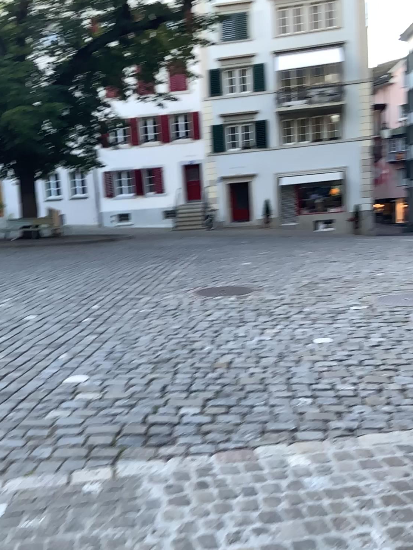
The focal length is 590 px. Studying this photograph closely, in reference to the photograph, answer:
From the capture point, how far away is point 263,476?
2.68 metres

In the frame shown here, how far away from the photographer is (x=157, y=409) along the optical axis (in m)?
3.62

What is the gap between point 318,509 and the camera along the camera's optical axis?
7.75ft

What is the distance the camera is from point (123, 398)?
151 inches

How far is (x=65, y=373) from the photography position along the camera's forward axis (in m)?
4.42

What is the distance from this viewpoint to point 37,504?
2505 mm

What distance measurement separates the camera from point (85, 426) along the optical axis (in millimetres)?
3389

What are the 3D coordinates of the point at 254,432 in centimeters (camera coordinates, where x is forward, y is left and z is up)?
(322, -26, -86)

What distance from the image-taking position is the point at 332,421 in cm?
332

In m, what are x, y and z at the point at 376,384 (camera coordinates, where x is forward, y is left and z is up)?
(3.87, -1.12, -0.72)

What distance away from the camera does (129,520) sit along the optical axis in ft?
7.68

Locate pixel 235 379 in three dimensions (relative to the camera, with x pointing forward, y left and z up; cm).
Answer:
(414, -20, -74)

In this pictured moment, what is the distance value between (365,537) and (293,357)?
246 centimetres
